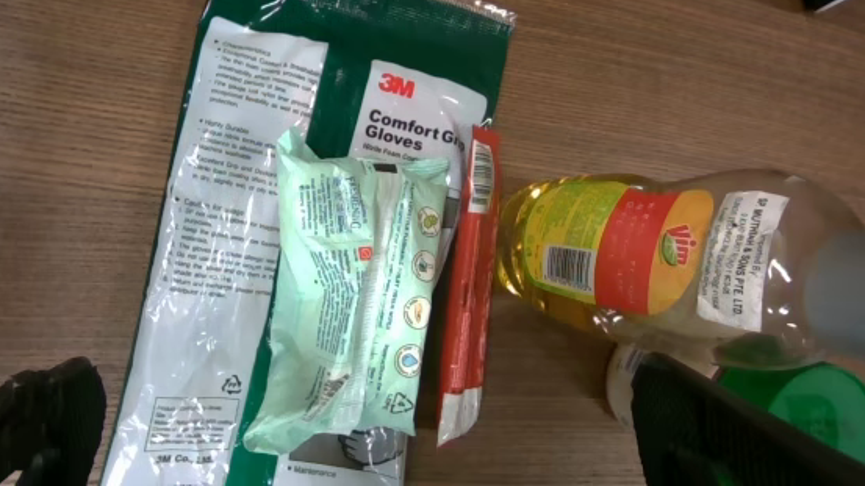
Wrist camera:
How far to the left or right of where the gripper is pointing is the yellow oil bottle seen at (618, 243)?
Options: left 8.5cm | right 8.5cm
right 8.5cm
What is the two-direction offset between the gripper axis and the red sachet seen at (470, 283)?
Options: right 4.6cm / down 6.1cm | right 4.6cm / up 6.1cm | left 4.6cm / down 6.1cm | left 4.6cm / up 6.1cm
right 4.6cm / down 6.1cm
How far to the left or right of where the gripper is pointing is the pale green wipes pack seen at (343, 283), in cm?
Left 0.9cm.
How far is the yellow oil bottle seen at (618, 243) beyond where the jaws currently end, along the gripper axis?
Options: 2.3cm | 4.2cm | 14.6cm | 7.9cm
7.9cm
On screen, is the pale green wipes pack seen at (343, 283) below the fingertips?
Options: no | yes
no
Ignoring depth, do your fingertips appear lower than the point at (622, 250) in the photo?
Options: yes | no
yes
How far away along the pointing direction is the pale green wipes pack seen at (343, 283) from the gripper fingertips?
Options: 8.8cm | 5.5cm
8.8cm
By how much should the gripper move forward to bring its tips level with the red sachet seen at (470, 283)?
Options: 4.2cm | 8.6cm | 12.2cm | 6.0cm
12.2cm
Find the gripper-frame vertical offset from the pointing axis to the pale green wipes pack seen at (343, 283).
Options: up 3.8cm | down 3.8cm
down 3.8cm
